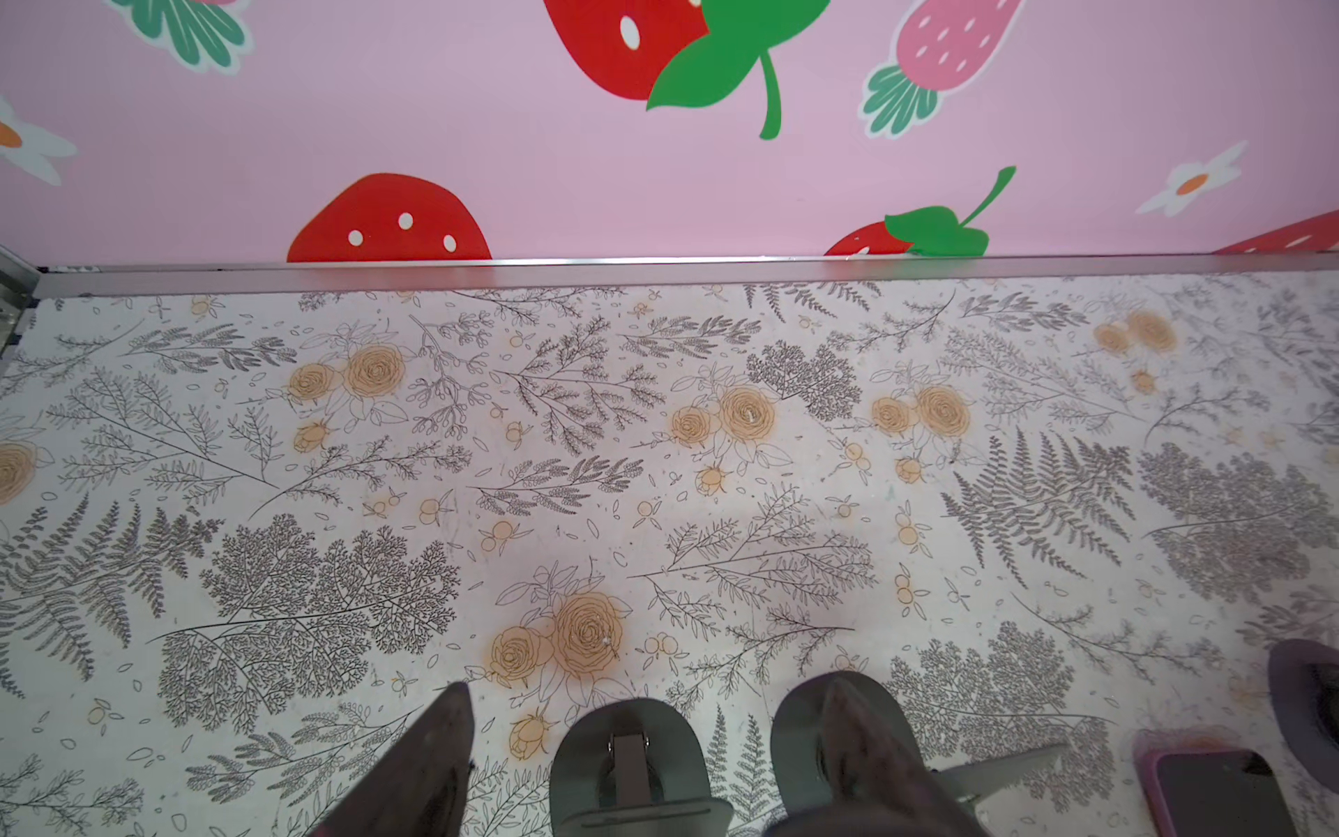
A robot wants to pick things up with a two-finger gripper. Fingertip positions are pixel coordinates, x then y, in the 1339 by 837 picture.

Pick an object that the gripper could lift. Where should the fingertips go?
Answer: [[946, 702], [983, 822]]

